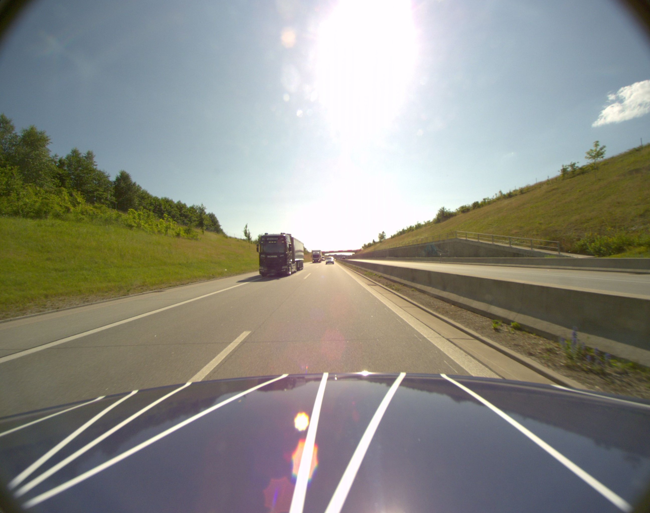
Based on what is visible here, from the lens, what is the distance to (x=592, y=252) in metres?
17.9

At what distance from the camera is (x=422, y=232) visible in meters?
70.4

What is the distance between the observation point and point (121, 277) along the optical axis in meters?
13.1

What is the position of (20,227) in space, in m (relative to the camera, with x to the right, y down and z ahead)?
(-19.04, -1.98, 14.20)

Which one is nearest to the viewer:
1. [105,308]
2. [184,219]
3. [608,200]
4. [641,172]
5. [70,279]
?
[105,308]

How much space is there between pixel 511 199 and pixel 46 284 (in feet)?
210

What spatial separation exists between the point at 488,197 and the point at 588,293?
199 ft

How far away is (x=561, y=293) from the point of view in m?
7.63

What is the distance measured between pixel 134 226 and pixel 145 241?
4.47 metres

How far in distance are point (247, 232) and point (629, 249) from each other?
6867 centimetres

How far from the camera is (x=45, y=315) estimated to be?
7.84 m

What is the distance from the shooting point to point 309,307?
764 centimetres

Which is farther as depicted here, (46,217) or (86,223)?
(86,223)

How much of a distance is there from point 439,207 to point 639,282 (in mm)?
75654

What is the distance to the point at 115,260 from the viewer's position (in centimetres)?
1551

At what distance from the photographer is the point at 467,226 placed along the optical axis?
1684 inches

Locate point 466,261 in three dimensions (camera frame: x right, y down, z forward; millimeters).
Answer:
(17003, 246, 27596)

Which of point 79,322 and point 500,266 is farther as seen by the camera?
point 500,266

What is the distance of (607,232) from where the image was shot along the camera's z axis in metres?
18.4

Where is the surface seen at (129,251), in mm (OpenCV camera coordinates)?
(-15134, -588, 17557)

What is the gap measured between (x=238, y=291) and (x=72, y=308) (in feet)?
19.8

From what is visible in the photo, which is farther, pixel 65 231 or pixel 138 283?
pixel 65 231

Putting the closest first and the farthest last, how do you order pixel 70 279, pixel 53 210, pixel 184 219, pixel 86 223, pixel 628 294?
pixel 628 294
pixel 70 279
pixel 53 210
pixel 86 223
pixel 184 219
